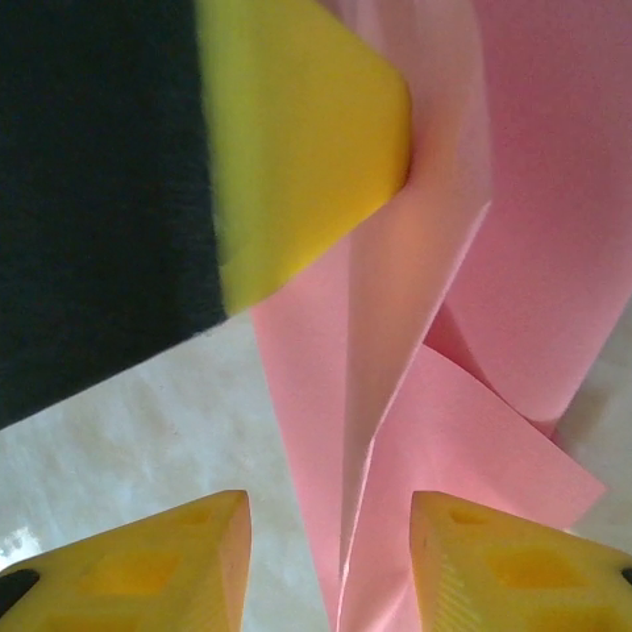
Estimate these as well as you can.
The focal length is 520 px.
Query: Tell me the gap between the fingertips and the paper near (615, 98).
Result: Distance from the claw tips to the paper near (615, 98) is estimated at 0.09 m.
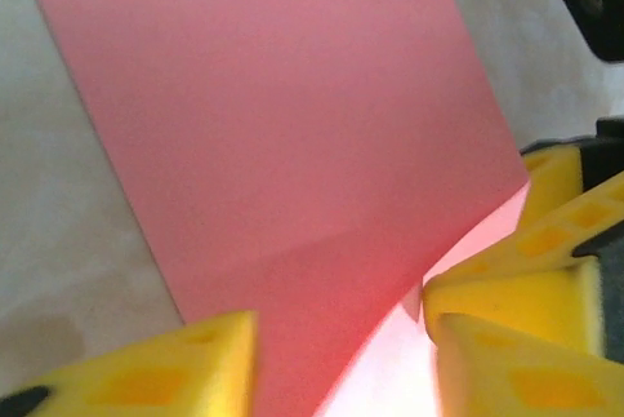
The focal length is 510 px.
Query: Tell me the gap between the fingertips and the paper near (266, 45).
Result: Distance from the claw tips to the paper near (266, 45) is estimated at 0.08 m.
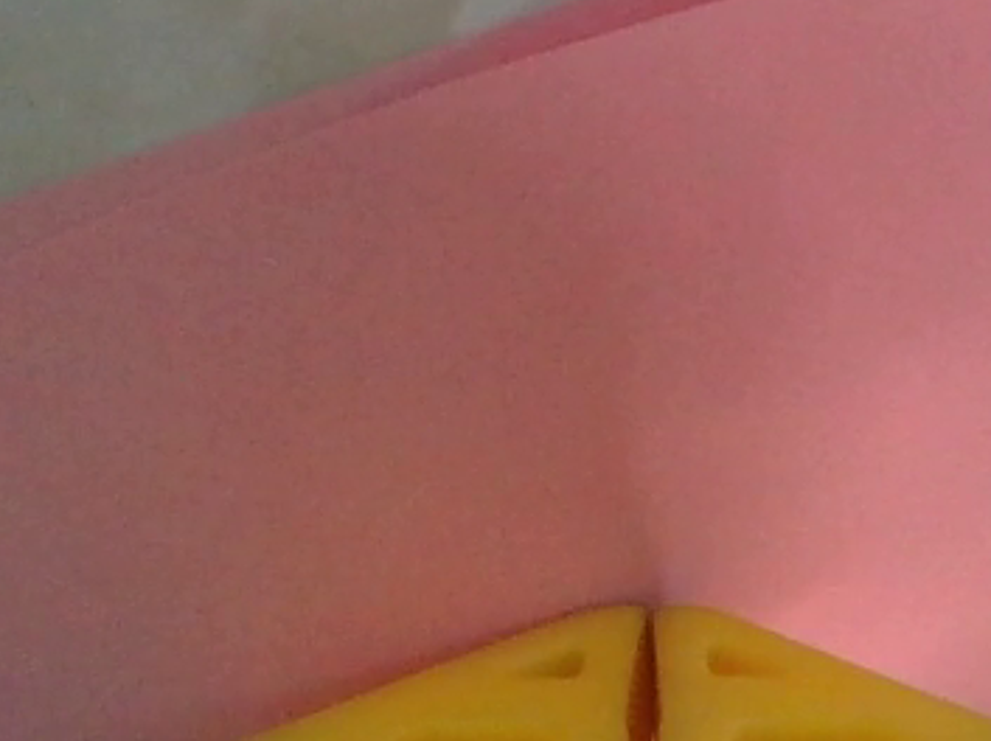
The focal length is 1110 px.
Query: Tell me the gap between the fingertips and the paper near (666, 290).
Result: Distance from the claw tips to the paper near (666, 290) is estimated at 0.04 m.
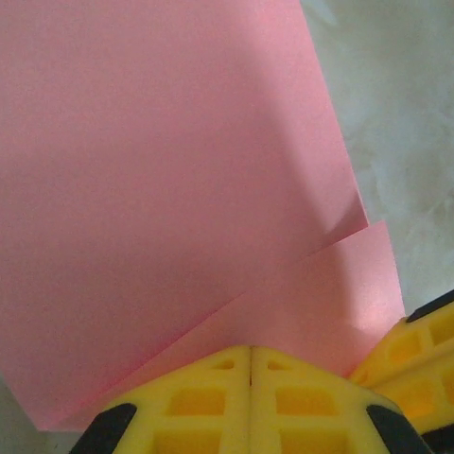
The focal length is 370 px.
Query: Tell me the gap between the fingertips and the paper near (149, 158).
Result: Distance from the claw tips to the paper near (149, 158) is estimated at 0.06 m.
